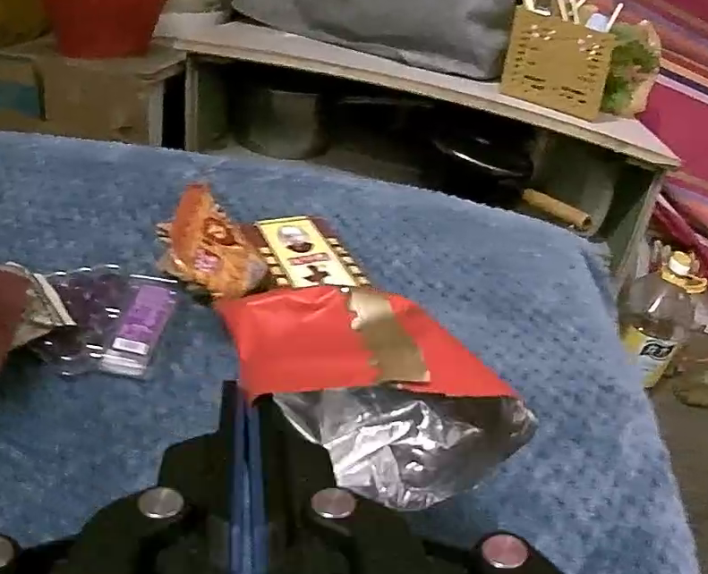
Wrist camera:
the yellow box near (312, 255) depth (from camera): 34.5 cm
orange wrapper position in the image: (205, 246)
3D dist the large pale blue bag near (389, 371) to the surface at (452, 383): Not visible
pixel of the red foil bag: (330, 353)
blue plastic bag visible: No
